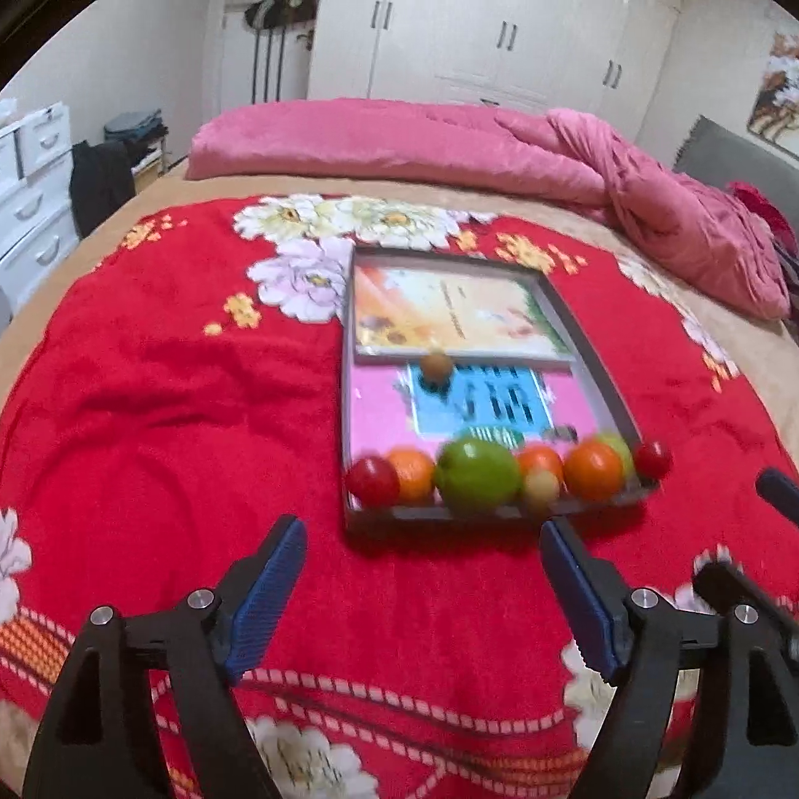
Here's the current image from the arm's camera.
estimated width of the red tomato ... 3 cm.
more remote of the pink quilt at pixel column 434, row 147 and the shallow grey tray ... The pink quilt.
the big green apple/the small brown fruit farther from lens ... The small brown fruit.
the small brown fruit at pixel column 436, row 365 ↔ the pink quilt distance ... 60 cm.
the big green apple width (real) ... 5 cm.
